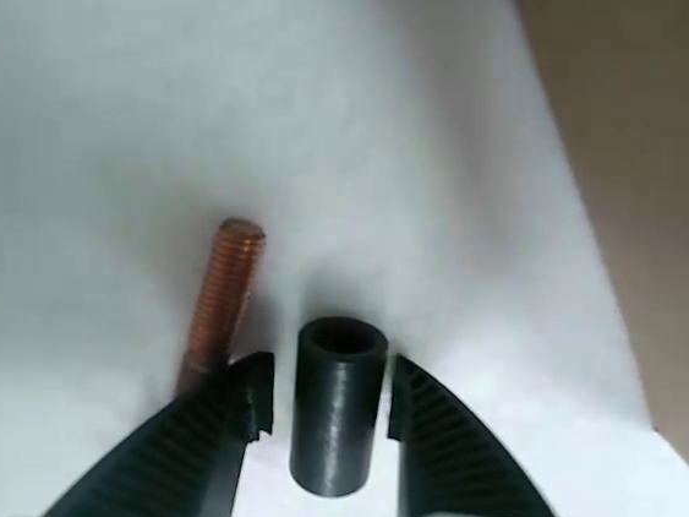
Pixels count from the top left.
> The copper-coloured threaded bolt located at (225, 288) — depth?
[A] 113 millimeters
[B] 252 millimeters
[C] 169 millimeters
A
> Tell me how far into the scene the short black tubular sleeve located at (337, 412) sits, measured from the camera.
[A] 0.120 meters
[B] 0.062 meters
A
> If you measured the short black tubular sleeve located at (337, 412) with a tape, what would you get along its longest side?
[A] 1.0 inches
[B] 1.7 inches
B
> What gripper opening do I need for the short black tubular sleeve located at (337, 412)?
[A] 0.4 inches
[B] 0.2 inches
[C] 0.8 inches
C
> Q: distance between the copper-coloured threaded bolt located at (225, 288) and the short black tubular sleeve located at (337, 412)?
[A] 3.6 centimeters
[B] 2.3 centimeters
A
